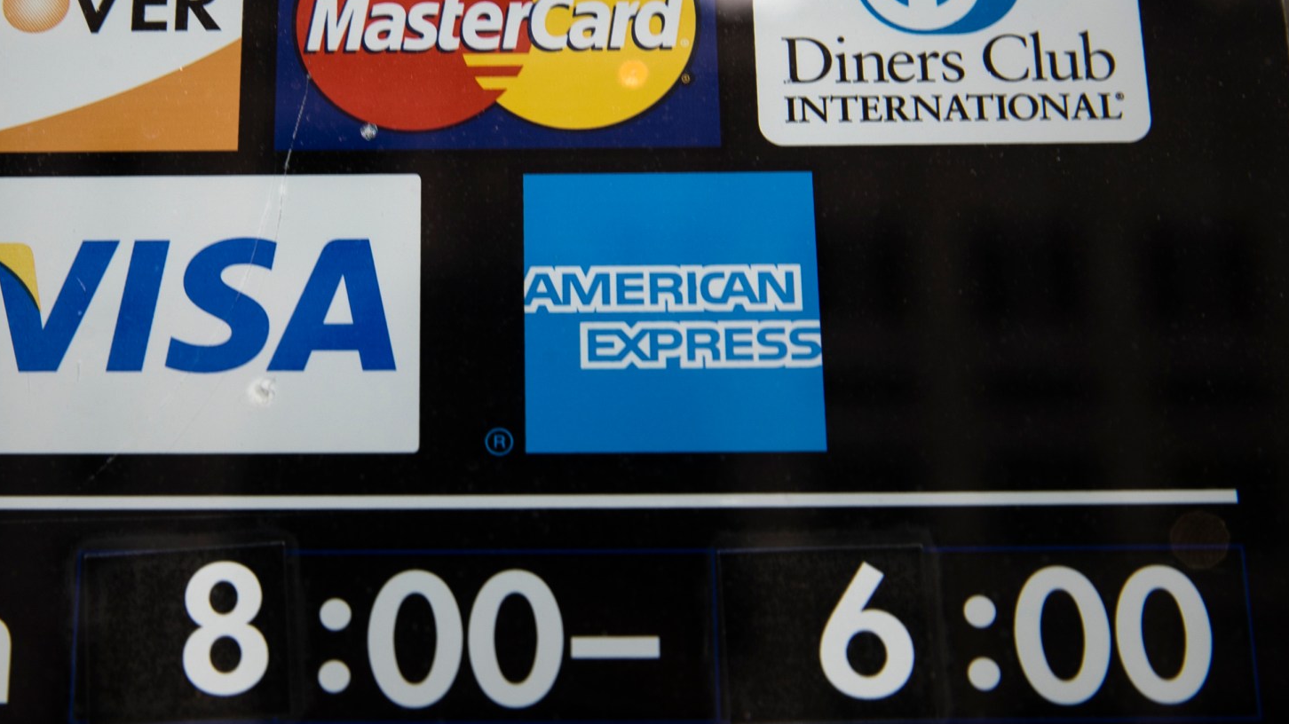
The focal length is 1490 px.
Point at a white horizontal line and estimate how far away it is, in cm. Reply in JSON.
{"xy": [594, 503], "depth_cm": 16.6}
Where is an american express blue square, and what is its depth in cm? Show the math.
Location: (671, 314)
Endpoints: (524, 287), (819, 339)
Size in the image = sqrt((819 - 524)**2 + (339 - 287)**2) = 300 px
Real size ~ 3.4 cm
Distance from the camera = focal length * real size / size in the image = 1490 * 3.4 / 300 = 16.9 cm
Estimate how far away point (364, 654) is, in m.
0.164
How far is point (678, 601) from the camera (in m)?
0.164
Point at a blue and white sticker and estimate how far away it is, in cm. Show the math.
Location: (946, 16)
Endpoints: (755, 11), (1142, 25)
Size in the image = sqrt((1142 - 755)**2 + (25 - 11)**2) = 387 px
Real size ~ 4.6 cm
Distance from the camera = focal length * real size / size in the image = 1490 * 4.6 / 387 = 17.7 cm
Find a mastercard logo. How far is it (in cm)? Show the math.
Location: (499, 23)
Endpoints: (294, 23), (699, 19)
Size in the image = sqrt((699 - 294)**2 + (23 - 19)**2) = 405 px
Real size ~ 4.8 cm
Distance from the camera = focal length * real size / size in the image = 1490 * 4.8 / 405 = 17.7 cm
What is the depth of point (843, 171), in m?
0.173
